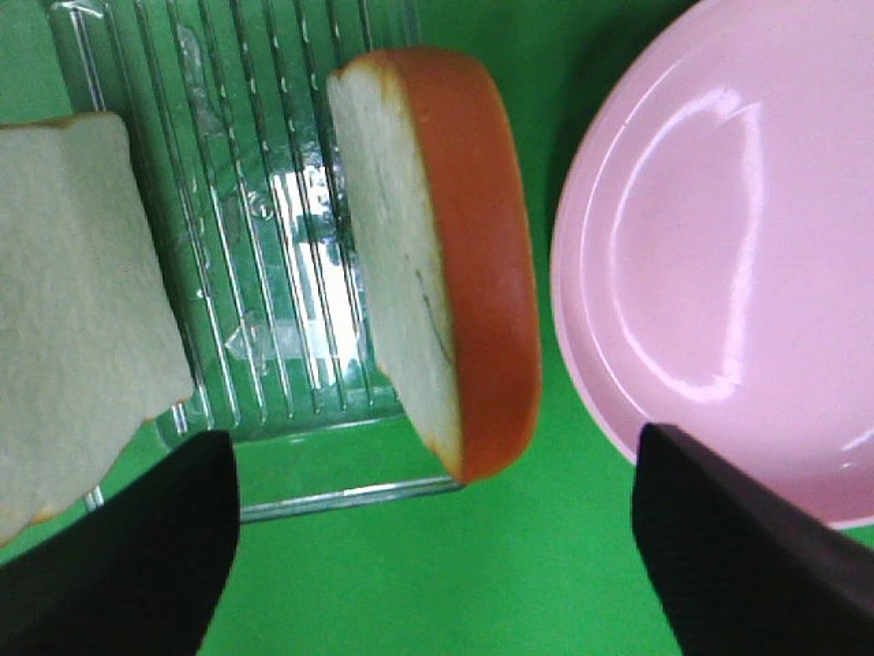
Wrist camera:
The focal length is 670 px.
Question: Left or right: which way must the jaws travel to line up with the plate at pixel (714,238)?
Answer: Hmm, right.

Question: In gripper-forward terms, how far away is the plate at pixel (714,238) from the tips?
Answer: About 0.147 m.

